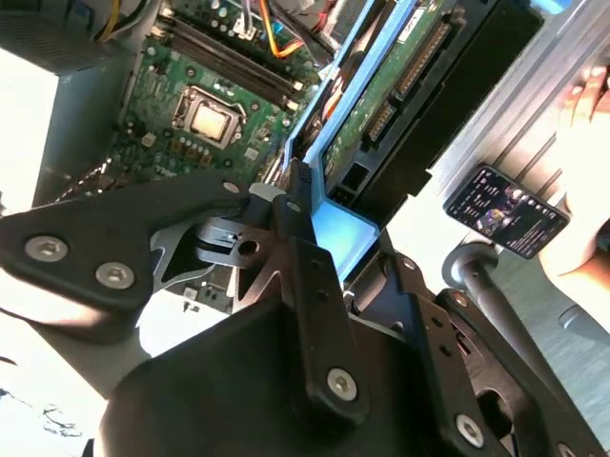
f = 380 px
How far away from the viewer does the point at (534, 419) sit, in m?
0.085 metres
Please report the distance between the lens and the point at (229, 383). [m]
0.063 metres
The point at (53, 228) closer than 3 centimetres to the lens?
No
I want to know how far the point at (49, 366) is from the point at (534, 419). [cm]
10.0 centimetres
